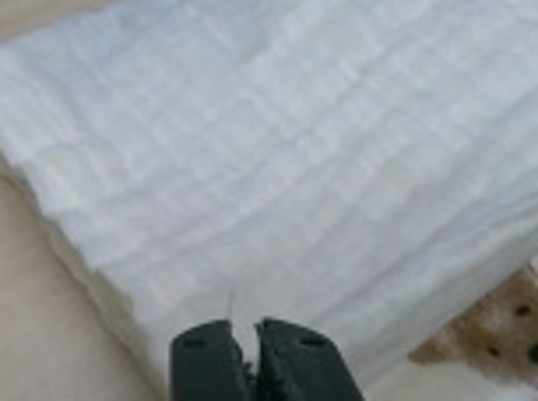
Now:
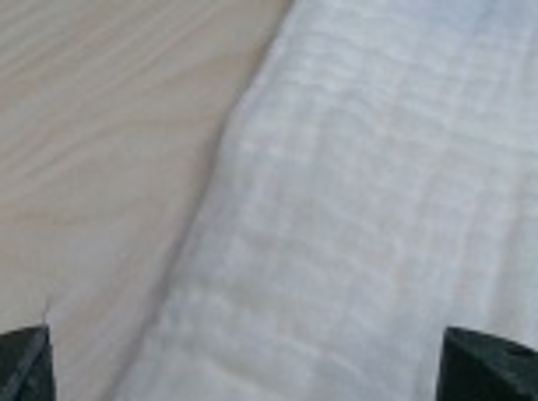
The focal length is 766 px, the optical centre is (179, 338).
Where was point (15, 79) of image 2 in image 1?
out of view
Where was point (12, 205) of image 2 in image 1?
out of view
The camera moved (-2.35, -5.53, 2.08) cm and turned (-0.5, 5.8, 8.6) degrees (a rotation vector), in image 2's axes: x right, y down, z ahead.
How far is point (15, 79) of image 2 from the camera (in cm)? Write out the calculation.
Match in image 1: out of view, so can't triangulate
Depth: about 20.1 cm
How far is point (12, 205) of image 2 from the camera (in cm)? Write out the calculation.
Match in image 1: out of view, so can't triangulate
Depth: about 18.0 cm
